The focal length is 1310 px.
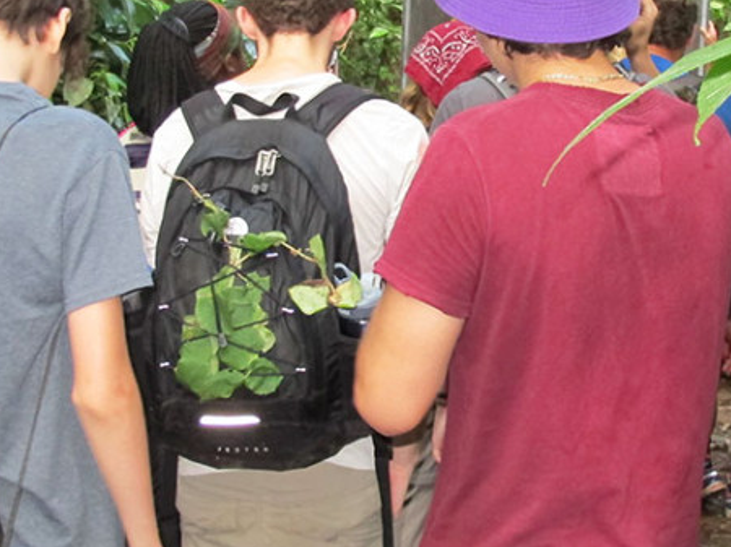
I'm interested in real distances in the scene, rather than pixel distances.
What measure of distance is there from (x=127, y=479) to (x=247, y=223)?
48 cm

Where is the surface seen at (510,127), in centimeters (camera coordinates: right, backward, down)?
(20, -181, -20)

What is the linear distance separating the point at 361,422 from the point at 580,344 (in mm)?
720

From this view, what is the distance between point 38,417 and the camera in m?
2.24

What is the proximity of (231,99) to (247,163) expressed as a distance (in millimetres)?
251

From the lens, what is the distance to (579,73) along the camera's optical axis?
6.35 ft

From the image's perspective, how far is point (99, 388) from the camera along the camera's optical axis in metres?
2.16

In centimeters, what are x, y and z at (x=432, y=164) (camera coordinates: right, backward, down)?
(9, -182, -15)

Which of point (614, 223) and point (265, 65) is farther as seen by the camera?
point (265, 65)

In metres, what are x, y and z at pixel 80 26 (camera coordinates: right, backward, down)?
(-0.53, -2.51, -0.46)

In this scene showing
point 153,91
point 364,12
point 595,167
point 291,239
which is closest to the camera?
point 595,167

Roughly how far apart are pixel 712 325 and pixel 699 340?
0.13 ft

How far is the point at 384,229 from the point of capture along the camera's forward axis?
103 inches

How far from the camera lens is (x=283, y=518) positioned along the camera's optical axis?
2.62m

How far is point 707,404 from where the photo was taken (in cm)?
198

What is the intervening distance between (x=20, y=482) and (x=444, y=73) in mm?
2080

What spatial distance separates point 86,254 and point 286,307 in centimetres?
37

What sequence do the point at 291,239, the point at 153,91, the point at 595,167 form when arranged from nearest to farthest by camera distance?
the point at 595,167 → the point at 291,239 → the point at 153,91

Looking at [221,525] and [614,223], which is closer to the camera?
[614,223]

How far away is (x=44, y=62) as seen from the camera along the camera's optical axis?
7.71ft

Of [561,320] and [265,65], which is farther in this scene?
[265,65]

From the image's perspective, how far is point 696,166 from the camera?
1.90 m

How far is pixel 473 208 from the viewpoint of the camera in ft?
5.83
